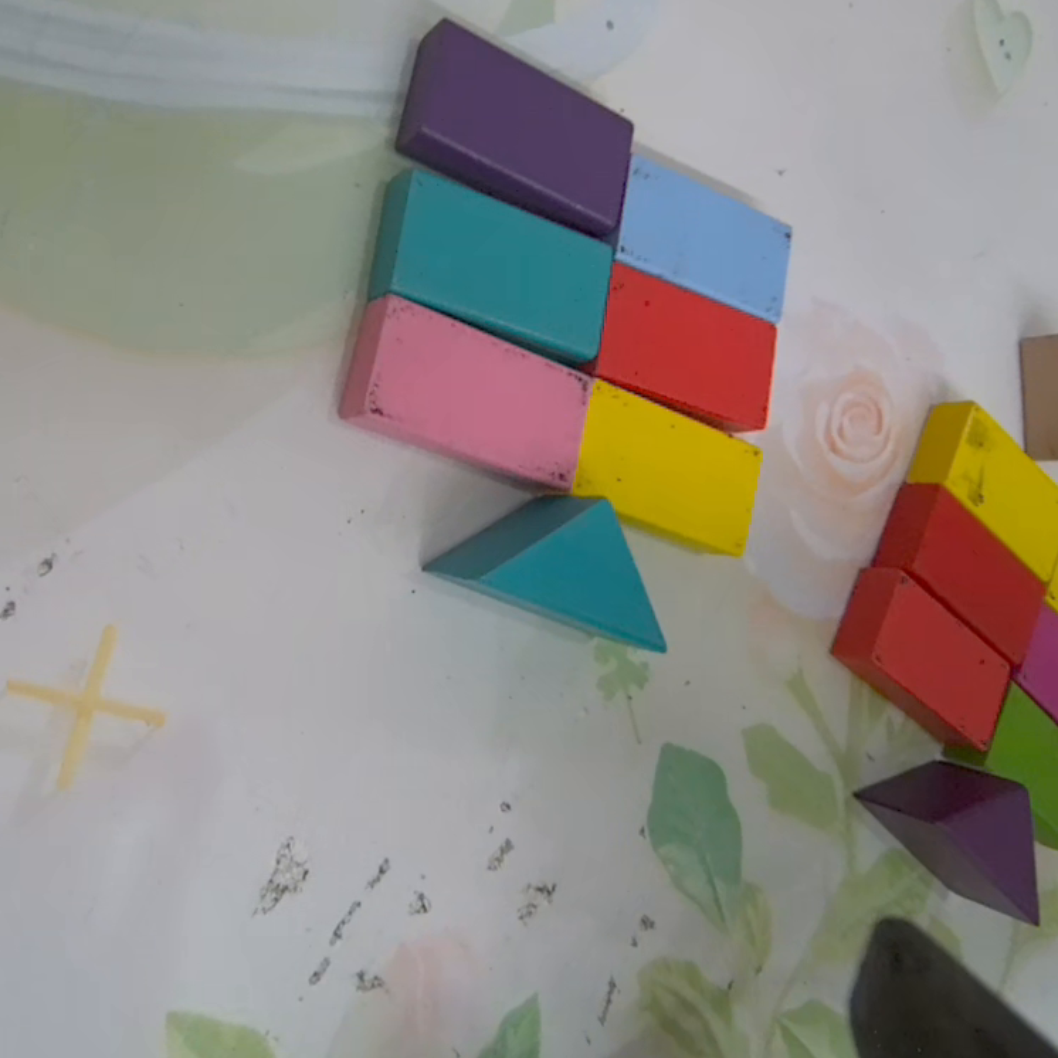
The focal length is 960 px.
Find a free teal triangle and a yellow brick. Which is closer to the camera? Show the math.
Free teal triangle: pixel (556, 562), depth ≈ 22.2 cm
Yellow brick: pixel (678, 474), depth ≈ 25.7 cm
Compare the depths: 22.2 < 25.7
Closer to the camera: free teal triangle
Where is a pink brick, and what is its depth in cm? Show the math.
Pixel: (451, 390)
Edges: (353, 353), (582, 431)
Span in pixels = sqrt((582 - 353)^2 + (431 - 353)^2) = 242 px
Real span ≈ 6.2 cm
Depth = focal length * real span / span in pixels = 960 * 6.2 / 242 = 24.6 cm
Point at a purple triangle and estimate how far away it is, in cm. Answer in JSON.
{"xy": [953, 810], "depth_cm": 28.2}
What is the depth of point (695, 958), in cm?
26.9
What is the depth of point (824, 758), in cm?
29.5
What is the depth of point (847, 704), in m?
0.301
